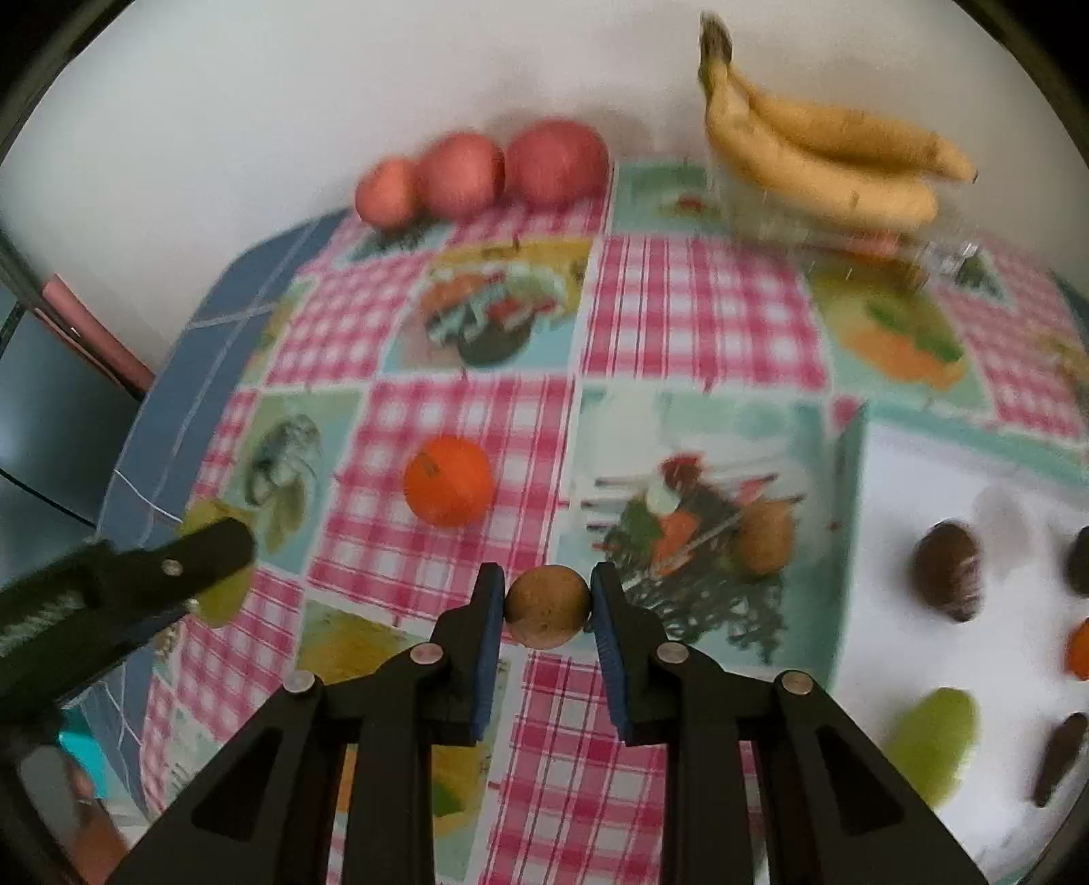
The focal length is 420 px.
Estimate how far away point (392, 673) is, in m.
0.07
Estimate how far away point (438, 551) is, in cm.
17.9
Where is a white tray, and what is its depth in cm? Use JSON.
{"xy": [885, 491], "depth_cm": 13.5}
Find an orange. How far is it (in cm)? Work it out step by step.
Pixel: (447, 480)
Opposite edges: (447, 528), (451, 433)
Apparent size = √((451 − 447)² + (528 − 433)²) = 95 px
Real size ≈ 3.9 cm
Depth = focal length × real size ÷ apparent size = 420 × 3.9 ÷ 95 = 17.2 cm
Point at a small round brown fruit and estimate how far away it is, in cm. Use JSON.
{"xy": [548, 606], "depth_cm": 11.0}
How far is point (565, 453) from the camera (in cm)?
18.3
